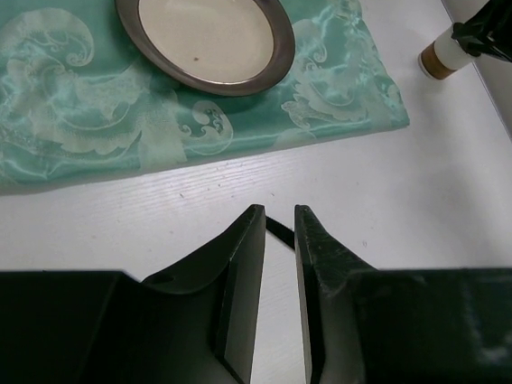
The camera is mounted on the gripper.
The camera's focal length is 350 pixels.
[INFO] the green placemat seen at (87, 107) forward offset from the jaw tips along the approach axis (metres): 0.187
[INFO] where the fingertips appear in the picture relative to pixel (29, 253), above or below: above
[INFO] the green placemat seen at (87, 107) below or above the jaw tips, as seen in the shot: above
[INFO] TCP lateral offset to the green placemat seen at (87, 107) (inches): left 7.7
